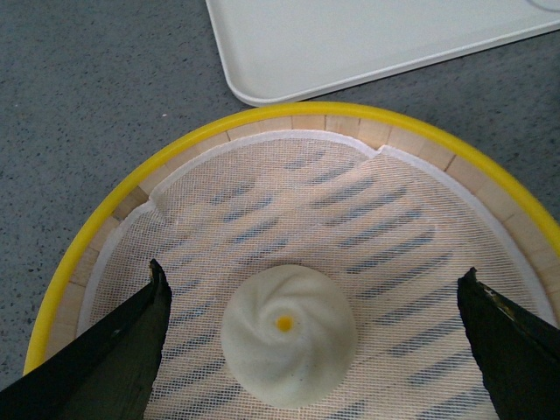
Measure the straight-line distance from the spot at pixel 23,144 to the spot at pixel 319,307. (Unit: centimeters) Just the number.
27.1
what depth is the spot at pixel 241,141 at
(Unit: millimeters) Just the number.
185
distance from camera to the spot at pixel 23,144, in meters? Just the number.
0.271
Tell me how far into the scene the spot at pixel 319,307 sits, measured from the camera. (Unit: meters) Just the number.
0.139
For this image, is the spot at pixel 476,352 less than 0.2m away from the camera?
yes
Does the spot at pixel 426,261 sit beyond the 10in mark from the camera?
no
